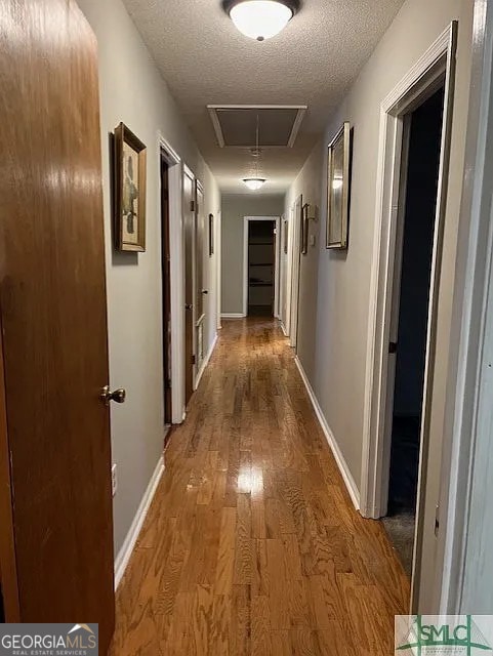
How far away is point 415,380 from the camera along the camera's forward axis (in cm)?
380

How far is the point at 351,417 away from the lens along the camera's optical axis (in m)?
2.70

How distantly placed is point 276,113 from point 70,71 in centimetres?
246

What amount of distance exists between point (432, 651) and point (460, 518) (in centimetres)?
48

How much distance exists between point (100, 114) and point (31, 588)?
1466 millimetres

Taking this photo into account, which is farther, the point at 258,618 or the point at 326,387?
the point at 326,387

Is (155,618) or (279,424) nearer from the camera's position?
(155,618)

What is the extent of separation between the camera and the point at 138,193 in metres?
2.08

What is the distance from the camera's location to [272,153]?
15.2ft

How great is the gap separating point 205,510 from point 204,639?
0.82 m

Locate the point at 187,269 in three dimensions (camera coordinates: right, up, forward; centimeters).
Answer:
(-50, 49, 383)

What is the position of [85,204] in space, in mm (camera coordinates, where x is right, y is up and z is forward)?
(-434, 333, 1235)

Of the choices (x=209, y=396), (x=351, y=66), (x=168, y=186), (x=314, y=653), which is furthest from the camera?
(x=209, y=396)

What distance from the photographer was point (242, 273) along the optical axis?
9055 millimetres

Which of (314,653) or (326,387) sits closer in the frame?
(314,653)

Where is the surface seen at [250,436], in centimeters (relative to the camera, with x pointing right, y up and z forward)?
(3, -81, 342)

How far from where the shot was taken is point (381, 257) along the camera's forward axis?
7.07 feet

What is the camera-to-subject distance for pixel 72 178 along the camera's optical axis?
44.5 inches

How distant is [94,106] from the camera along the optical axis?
1317 mm

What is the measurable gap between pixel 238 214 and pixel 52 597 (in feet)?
27.4

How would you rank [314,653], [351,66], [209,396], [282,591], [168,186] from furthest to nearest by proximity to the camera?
1. [209,396]
2. [168,186]
3. [351,66]
4. [282,591]
5. [314,653]

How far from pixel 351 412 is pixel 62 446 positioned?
6.35 ft

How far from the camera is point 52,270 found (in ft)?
3.36
